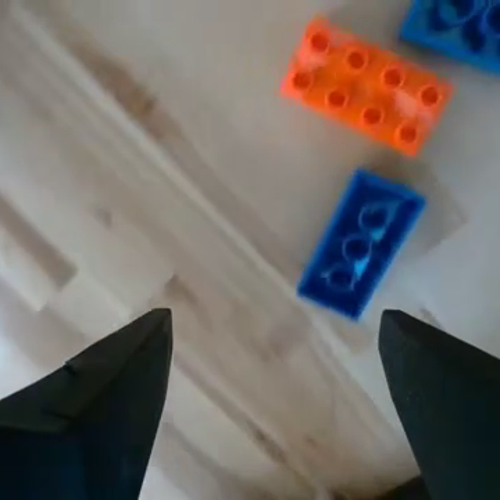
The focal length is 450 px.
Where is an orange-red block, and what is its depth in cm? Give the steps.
Position in the image: (349, 78)
Edge pixels: (296, 52), (435, 121)
Size in the image = sqrt((435 - 296)^2 + (121 - 52)^2) = 155 px
Physical size ≈ 6.3 cm
Distance = focal length * physical size / size in the image = 450 * 6.3 / 155 = 18.3 cm
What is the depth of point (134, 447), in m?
0.08
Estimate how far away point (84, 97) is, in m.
0.23
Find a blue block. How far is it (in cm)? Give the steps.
Position in the image: (381, 207)
Edge pixels: (330, 307), (392, 183)
Size in the image = sqrt((392 - 330)^2 + (307 - 183)^2) = 139 px
Physical size ≈ 6.3 cm
Distance = focal length * physical size / size in the image = 450 * 6.3 / 139 = 20.4 cm
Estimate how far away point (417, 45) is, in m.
0.19
